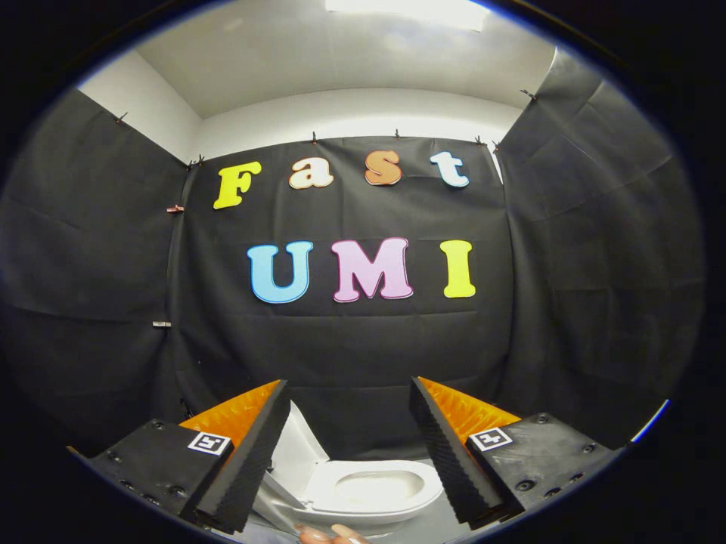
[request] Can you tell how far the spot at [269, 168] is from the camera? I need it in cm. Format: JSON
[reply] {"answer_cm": 133}
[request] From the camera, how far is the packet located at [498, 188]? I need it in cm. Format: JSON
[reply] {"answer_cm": null}
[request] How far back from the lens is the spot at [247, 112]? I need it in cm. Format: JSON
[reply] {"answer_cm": 203}
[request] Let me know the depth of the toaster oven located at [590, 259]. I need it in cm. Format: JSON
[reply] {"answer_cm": null}
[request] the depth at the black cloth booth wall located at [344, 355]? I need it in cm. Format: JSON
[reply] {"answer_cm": 99}
